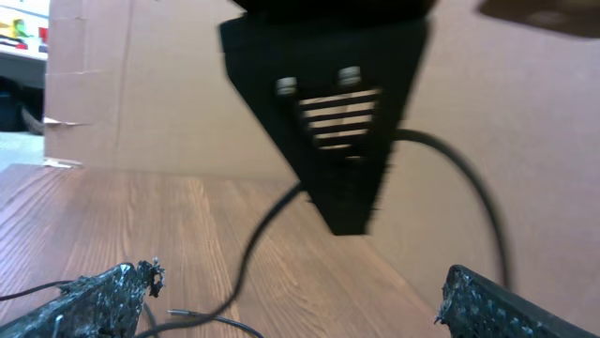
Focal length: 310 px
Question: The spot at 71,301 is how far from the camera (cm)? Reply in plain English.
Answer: The spot at 71,301 lies at roughly 6.5 cm from the camera.

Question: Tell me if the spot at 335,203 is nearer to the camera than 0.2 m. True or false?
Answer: True

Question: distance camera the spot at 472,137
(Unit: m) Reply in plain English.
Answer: The camera sees the spot at 472,137 at a depth of 0.568 m.

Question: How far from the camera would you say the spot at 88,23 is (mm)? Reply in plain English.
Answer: The range from the camera to the spot at 88,23 is 698 mm.

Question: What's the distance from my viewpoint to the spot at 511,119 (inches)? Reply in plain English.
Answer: The spot at 511,119 lies at roughly 20.1 in from the camera.

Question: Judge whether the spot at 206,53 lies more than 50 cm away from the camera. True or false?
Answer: True

